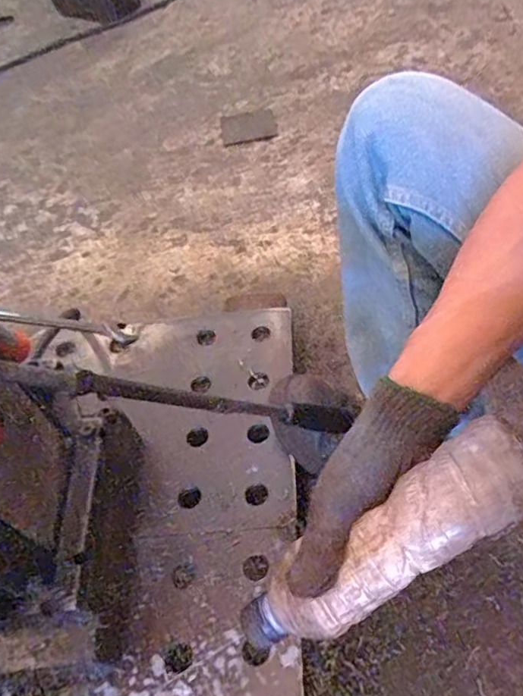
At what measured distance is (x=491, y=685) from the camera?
0.551 metres

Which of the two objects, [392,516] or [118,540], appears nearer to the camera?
[392,516]

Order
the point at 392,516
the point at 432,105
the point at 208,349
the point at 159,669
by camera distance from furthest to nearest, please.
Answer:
the point at 208,349
the point at 159,669
the point at 432,105
the point at 392,516

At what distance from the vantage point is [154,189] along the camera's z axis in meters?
1.144

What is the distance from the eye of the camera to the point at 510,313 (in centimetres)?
36.4

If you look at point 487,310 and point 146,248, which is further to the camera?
point 146,248

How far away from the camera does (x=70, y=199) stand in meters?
1.152

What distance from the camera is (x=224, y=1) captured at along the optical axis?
165.4 cm

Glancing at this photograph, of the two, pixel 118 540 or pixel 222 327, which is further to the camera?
pixel 222 327

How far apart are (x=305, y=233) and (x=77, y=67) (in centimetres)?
91.9

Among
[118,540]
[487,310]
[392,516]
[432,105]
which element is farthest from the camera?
[118,540]

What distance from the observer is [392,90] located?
0.431m

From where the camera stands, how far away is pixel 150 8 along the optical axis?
1685mm

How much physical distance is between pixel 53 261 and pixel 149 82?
63.7 cm

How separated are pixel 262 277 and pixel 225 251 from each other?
9.9 centimetres

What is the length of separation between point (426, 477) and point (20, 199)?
111.3 cm

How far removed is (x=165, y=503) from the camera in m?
0.622

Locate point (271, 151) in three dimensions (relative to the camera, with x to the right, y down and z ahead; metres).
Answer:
(0.023, -0.418, 1.171)

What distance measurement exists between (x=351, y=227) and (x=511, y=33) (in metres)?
1.240

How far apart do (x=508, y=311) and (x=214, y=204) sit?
810 millimetres

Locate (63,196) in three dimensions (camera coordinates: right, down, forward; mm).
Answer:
(-401, -309, 1163)

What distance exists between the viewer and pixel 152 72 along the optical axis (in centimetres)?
145.0

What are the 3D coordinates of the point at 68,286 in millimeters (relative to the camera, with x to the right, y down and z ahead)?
(-335, -109, 1000)
